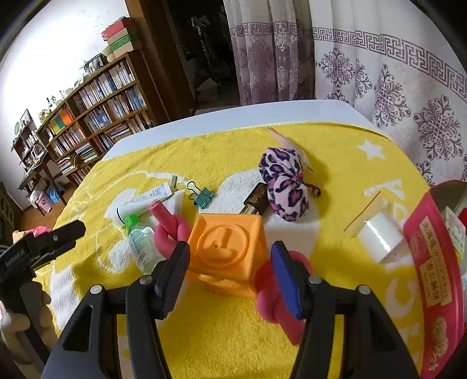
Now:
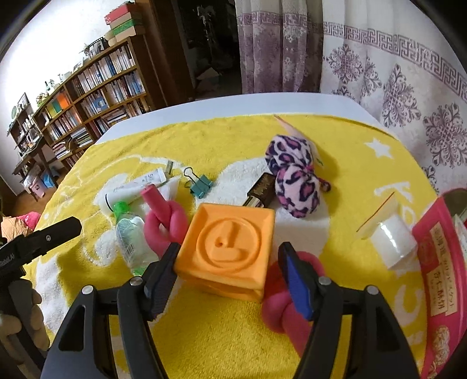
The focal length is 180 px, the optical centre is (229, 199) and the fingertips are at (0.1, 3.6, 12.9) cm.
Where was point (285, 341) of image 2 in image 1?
[281, 331]
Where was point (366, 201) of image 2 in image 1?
[356, 201]
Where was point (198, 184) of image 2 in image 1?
[201, 196]
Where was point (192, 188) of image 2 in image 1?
[195, 200]
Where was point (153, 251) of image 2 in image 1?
[163, 256]
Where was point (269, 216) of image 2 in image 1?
[256, 221]
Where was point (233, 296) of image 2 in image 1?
[233, 292]
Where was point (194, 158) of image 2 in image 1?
[196, 172]
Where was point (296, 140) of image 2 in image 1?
[285, 152]
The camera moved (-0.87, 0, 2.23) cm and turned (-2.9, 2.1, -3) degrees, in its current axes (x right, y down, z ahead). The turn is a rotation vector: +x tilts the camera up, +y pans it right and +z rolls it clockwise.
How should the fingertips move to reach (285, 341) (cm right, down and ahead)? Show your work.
In image 1: (281, 331)
Lens distortion: too large to triangulate
Estimated depth ≈ 9.5 cm
Right of the camera ≈ 4.1 cm
Down from the camera ≈ 10.3 cm
From the fingertips = (right, down, depth) − fingertips = (4.1, 10.3, 9.5) − (0.1, 3.6, 12.9) = (4.0, 6.7, -3.4) cm
Between the fingers? no
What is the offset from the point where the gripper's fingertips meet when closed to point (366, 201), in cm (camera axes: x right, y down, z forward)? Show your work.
In image 1: (356, 201)
Lens distortion: too large to triangulate
Estimated depth ≈ 15.8 cm
Right of the camera ≈ 15.2 cm
Down from the camera ≈ 0.2 cm
From the fingertips = (right, down, depth) − fingertips = (15.2, 0.2, 15.8) − (0.1, 3.6, 12.9) = (15.1, -3.4, 2.9) cm
Between the fingers? no
